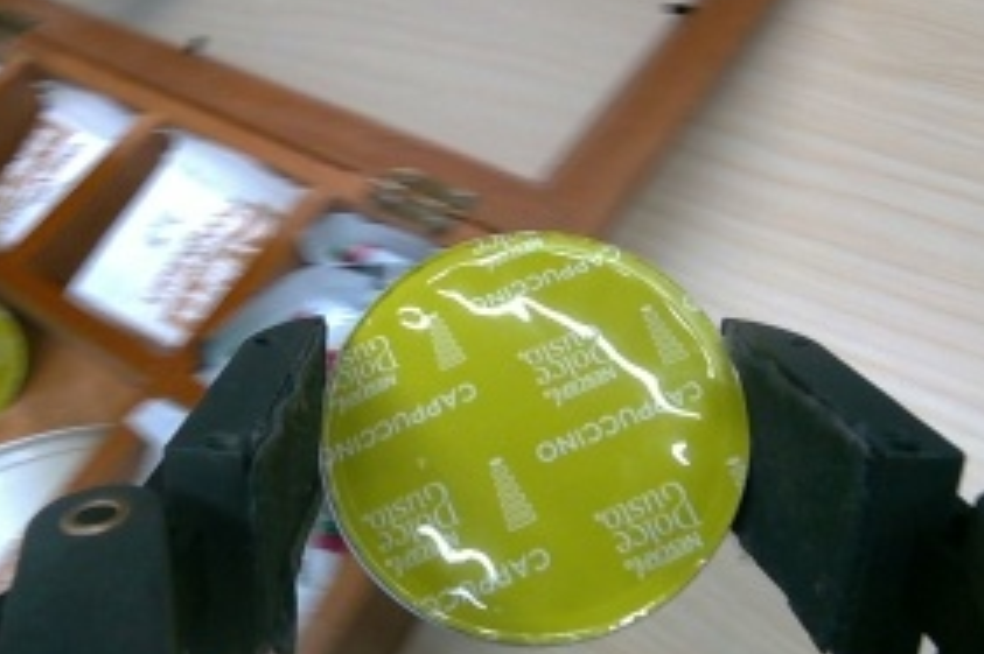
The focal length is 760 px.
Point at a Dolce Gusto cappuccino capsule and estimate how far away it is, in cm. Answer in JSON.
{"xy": [534, 442], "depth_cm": 8.5}
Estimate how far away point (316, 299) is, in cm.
18.0
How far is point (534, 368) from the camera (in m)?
0.086
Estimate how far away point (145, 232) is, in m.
0.204
